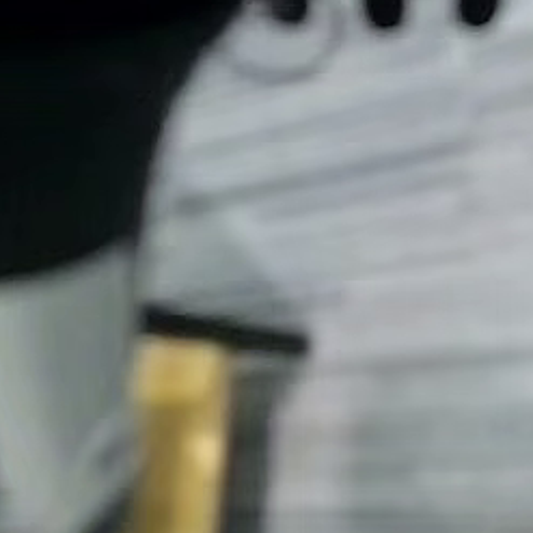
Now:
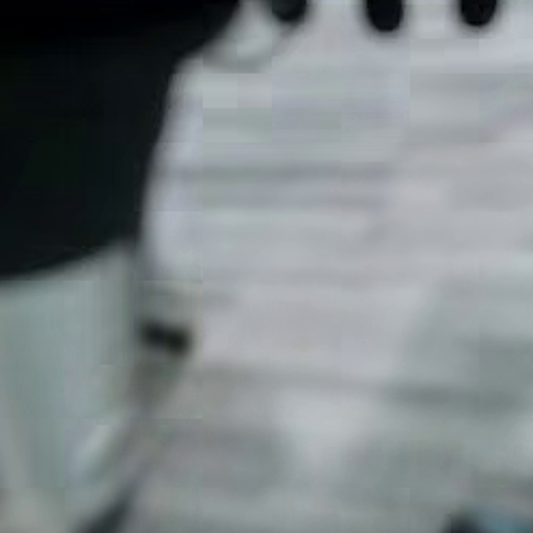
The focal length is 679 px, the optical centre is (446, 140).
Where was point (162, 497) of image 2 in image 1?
[314, 494]
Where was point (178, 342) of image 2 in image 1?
[293, 345]
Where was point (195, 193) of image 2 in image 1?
[279, 203]
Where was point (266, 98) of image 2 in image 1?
[331, 98]
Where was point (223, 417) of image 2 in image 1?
[356, 409]
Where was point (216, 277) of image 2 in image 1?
[321, 278]
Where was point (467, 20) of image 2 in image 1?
on the gripper
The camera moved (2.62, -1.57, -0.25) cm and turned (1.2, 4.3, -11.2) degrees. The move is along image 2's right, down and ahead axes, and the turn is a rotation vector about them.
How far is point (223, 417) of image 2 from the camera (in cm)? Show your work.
Same point in image 1: (356, 409)
Lens distortion: small
With the camera's turn undone = (356, 409) rotated by (-1.2, -4.3, 11.2) degrees = (249, 402)
Parallax in x = 249 - 223 = 26 px
Pixels from centre = 249 - 446 = -197 px
Depth = (focal length · move right - pixels from centre · move ahead) / parallax = (679 · 2.62 - (-197) · (-0.25)) / 26 = (1778.98 - 49.25) / 26 = 1729.73 / 26 = 66.5 cm
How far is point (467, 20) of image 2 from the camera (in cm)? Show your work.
Same point in image 1: it moves with the camera, so can't triangulate
Depth by eye ≈ 17.3 cm
